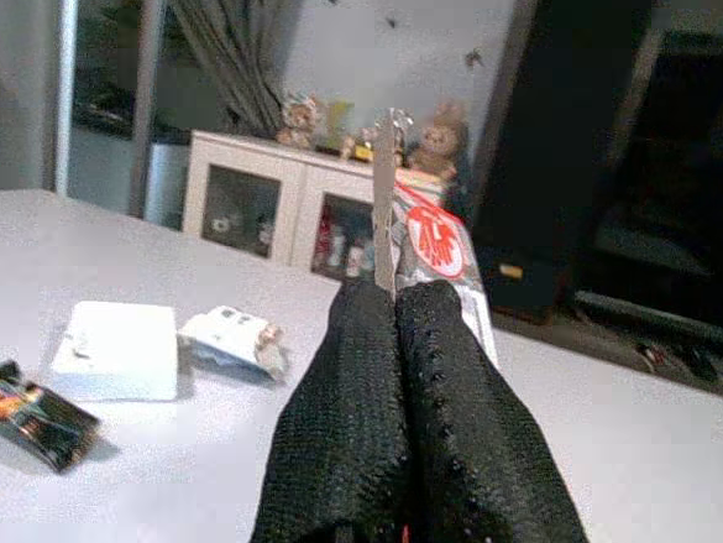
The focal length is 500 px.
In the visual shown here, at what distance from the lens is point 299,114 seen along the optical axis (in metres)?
1.530

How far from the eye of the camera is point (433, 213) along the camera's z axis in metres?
0.161

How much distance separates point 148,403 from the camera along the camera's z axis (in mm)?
457

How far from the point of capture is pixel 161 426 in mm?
431

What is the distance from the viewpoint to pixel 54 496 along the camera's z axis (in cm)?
33.8

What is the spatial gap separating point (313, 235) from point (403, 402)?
50.72 inches

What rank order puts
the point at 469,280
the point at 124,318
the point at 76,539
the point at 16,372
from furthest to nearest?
the point at 124,318 > the point at 16,372 > the point at 76,539 > the point at 469,280

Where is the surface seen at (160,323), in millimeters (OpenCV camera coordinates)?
(-228, 59, 560)

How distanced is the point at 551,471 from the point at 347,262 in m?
1.326

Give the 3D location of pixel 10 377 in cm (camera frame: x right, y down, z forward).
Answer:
(-28.0, 8.5, 39.4)

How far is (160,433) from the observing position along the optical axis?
42.2 centimetres

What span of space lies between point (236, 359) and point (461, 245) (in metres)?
0.408

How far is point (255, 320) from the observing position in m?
0.538

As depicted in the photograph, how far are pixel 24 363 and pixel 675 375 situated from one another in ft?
3.993

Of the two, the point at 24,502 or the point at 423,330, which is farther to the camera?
the point at 24,502

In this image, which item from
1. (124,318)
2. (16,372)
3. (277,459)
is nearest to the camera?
(277,459)

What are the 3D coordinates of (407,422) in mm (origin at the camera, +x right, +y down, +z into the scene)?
(6, 20, 67)

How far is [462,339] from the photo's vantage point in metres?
0.076

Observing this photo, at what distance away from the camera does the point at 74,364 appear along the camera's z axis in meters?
0.451

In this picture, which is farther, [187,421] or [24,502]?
[187,421]

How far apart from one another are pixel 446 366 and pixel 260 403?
1.505 feet
